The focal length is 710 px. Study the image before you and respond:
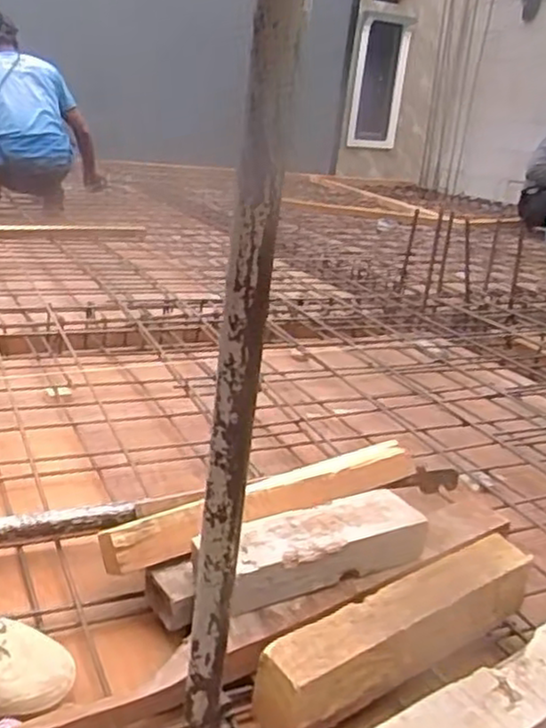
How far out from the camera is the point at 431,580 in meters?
0.791

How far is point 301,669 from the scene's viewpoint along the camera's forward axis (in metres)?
0.633

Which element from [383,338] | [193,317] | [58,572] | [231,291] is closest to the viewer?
[231,291]

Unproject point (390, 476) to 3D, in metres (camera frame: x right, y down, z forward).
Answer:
(0.142, 0.136, 0.915)

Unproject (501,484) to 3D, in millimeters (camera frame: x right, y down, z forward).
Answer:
(370, 193, 1237)

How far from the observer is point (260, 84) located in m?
0.412

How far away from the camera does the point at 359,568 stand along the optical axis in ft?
2.655

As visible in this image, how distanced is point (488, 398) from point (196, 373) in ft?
2.096

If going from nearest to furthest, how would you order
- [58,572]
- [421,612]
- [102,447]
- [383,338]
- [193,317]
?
[421,612] → [58,572] → [102,447] → [193,317] → [383,338]

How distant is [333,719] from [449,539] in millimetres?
307

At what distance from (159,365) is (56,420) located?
0.291 meters

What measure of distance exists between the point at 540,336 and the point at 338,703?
1688mm

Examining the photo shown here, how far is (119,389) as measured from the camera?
1434mm

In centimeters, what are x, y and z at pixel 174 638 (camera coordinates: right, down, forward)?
(-10.5, 28.5, 75.8)

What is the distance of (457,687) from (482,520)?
0.269m

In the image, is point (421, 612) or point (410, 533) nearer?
point (421, 612)

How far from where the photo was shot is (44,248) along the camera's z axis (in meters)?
2.333

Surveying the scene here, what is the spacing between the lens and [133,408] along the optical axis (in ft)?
4.417

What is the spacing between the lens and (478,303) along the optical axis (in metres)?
2.501

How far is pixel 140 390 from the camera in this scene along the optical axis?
4.633 ft

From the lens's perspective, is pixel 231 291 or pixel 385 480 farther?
pixel 385 480

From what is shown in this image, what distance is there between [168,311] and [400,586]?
47.63 inches

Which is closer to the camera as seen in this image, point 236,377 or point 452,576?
point 236,377
